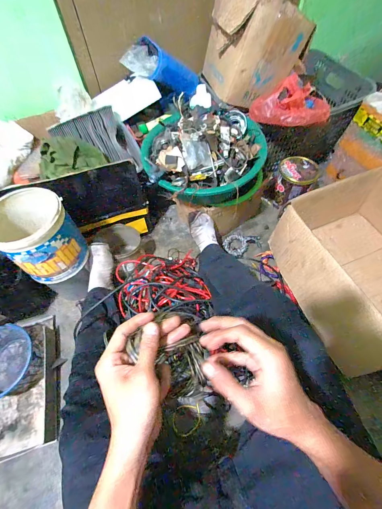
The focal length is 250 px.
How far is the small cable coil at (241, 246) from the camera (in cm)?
92.3
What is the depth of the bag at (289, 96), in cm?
75.7
